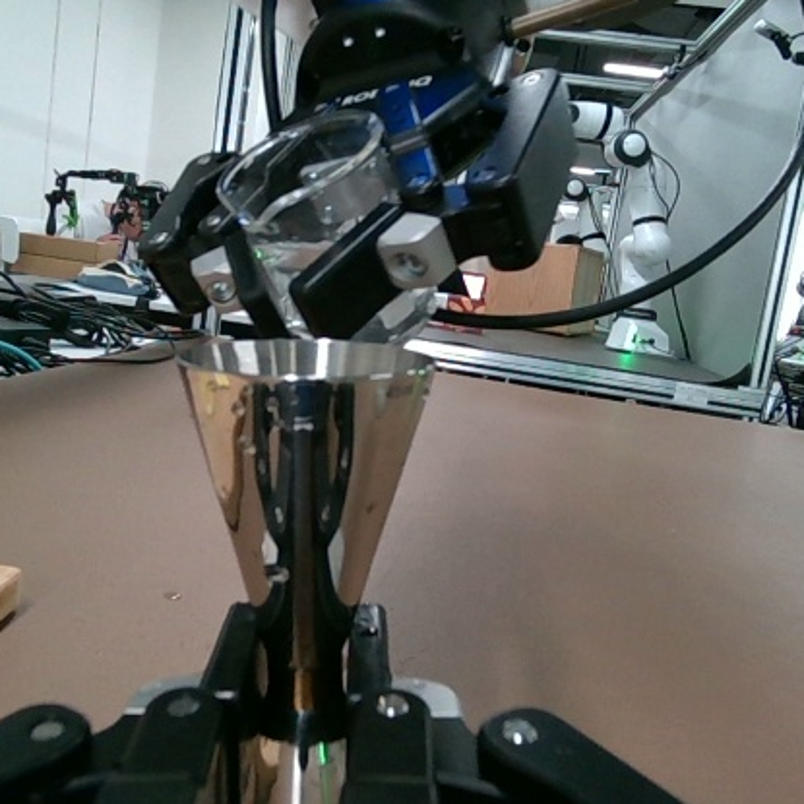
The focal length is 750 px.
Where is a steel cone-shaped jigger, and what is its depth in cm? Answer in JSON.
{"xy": [305, 423], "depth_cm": 11.3}
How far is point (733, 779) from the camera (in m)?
0.28
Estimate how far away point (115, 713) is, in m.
0.27
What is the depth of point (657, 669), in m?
0.36
